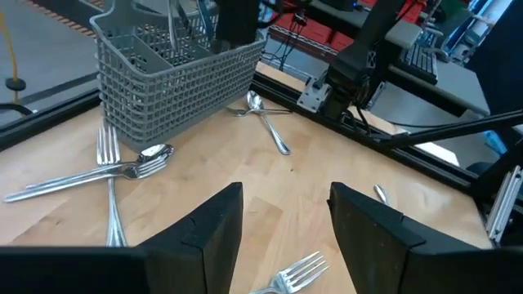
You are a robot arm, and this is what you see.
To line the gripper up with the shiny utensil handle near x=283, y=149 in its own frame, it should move 0.027 m right and 0.116 m down.
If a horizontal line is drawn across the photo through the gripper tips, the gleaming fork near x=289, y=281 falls below it.
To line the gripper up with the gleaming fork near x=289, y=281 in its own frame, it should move 0.020 m right and 0.196 m down.
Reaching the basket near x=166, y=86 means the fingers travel 0.139 m left, 0.016 m up and 0.257 m forward.
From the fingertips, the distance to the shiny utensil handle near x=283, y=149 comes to 0.394 m.
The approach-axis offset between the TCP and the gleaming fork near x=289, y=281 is 0.142 m.
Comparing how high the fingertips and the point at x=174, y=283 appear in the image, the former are higher.
